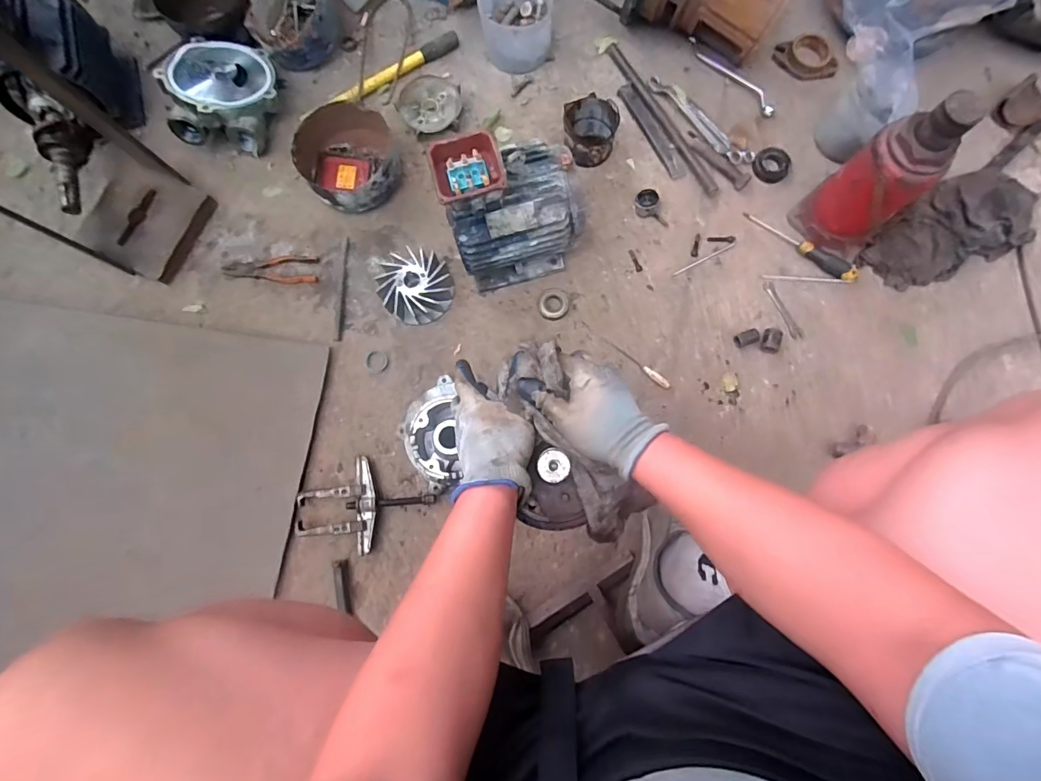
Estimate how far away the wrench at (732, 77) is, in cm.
93.5
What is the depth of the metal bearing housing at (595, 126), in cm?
89.3
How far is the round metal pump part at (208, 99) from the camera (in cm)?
93.0
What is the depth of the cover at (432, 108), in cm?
94.6
